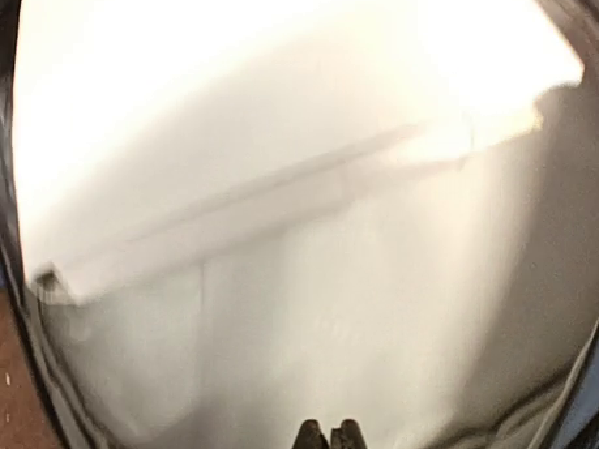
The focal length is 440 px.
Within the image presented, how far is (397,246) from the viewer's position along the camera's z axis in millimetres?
160

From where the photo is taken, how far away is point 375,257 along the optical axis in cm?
16.0

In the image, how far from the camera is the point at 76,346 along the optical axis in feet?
0.577

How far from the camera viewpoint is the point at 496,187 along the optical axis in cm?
15.9

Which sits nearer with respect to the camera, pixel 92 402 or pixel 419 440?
pixel 419 440

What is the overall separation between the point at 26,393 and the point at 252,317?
14.2 centimetres

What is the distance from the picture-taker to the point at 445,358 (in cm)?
14.4

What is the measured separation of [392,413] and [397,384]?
1.0cm

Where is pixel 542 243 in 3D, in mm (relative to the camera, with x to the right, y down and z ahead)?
(92, 8, 150)

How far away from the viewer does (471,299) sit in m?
0.149

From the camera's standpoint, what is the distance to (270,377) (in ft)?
0.507

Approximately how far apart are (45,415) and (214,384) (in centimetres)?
10.7

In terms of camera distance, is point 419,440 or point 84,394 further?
point 84,394

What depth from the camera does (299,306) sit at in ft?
0.527

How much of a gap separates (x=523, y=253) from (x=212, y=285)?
12.2cm

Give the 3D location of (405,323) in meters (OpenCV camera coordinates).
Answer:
(0.037, 0.035, 0.151)

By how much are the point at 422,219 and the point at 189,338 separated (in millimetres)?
102

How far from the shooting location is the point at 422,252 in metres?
0.157

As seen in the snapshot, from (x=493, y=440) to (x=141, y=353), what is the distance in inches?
5.50

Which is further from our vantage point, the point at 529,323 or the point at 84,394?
the point at 84,394

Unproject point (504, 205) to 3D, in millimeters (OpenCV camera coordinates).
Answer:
(79, -7, 157)
